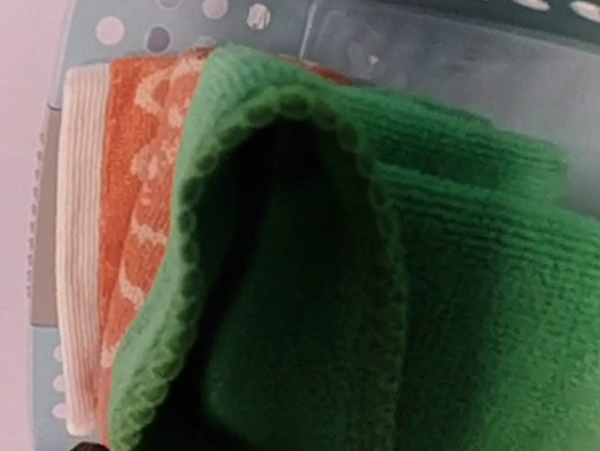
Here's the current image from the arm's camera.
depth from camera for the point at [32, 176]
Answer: 22.4 centimetres
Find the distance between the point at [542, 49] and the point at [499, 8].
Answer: 1.4 centimetres
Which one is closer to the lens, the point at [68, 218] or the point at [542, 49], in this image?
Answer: the point at [542, 49]
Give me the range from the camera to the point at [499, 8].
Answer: 10.2 centimetres
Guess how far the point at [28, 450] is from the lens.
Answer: 26.9 centimetres
